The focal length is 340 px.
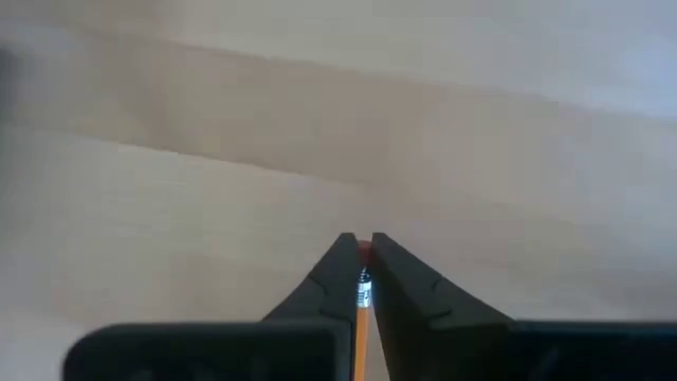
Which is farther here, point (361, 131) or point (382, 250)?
point (361, 131)

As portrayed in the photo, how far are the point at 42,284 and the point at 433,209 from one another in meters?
0.191

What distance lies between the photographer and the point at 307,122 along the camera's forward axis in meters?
0.146

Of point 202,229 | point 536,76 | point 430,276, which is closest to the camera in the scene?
point 430,276

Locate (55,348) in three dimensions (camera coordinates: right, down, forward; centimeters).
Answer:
(-14.1, 7.9, 17.0)

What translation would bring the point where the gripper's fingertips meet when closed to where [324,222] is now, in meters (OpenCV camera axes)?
(-0.016, -0.005, 0.040)

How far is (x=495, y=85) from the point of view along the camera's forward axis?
0.136m

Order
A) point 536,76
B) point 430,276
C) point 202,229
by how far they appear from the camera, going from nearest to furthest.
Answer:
point 430,276, point 536,76, point 202,229

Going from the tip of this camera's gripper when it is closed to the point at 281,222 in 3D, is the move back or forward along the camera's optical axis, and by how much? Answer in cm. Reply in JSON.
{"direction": "forward", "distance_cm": 4.2}

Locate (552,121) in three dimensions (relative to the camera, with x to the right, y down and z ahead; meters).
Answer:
(0.086, -0.028, 0.135)

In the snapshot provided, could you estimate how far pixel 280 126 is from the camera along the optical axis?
5.79 inches

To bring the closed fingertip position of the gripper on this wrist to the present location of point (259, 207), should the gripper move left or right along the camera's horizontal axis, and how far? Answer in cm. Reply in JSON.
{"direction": "left", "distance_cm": 4.5}

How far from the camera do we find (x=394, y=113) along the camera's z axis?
0.141m

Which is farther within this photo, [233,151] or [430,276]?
[233,151]

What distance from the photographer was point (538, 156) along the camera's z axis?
0.137 meters

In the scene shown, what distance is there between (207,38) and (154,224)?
8.7cm

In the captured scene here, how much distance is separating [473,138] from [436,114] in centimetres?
1.8

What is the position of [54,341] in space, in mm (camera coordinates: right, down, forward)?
(-142, 75, 170)

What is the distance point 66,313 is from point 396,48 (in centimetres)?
20.0

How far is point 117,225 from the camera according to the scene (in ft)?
0.525

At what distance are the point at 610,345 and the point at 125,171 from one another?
177 mm

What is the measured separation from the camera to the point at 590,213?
0.451ft

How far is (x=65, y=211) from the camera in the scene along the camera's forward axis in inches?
6.38

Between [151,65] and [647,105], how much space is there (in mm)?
204

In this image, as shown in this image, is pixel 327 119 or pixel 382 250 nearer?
pixel 382 250

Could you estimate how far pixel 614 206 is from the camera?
13.6 centimetres

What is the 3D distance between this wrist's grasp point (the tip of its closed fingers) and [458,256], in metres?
0.055
